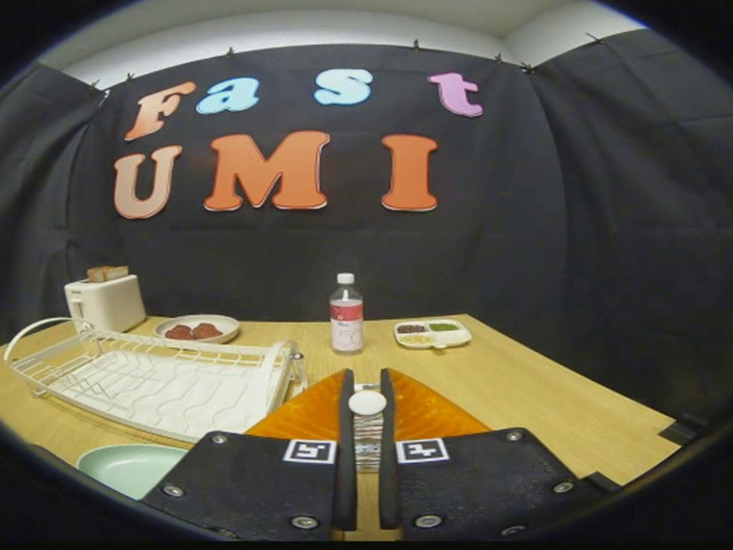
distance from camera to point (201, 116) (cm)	67.6
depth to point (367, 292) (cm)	78.6
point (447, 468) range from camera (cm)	5.8
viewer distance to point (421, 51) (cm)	70.4
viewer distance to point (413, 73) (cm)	71.2
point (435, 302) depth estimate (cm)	80.7
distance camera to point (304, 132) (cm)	71.1
